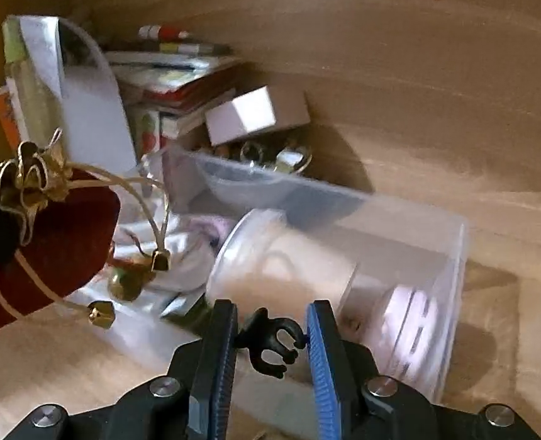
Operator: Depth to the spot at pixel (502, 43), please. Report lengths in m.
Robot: Approx. 0.250 metres.
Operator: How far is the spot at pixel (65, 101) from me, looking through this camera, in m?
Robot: Approx. 0.355 metres.
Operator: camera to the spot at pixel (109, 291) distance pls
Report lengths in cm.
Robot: Approx. 18.6 centimetres.
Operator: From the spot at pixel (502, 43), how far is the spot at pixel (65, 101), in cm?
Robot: Approx. 41.6 centimetres.
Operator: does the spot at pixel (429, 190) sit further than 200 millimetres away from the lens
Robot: Yes.
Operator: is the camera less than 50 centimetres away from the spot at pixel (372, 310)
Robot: Yes.
